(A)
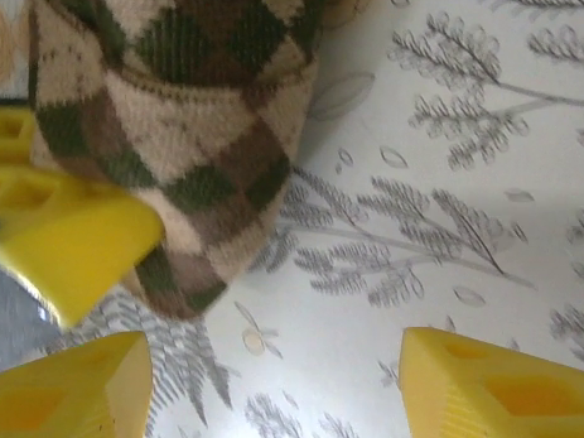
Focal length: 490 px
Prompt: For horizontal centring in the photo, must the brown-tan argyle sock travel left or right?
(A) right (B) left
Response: (A) right

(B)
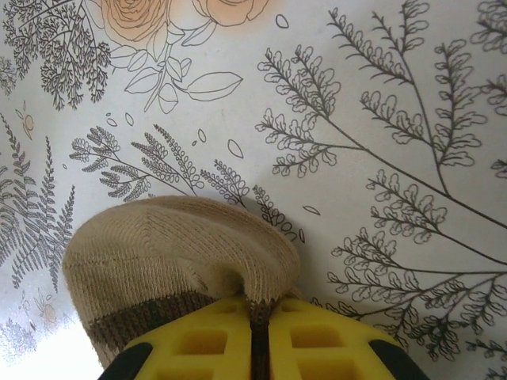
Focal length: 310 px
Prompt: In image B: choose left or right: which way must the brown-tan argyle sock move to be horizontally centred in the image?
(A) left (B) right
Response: (B) right

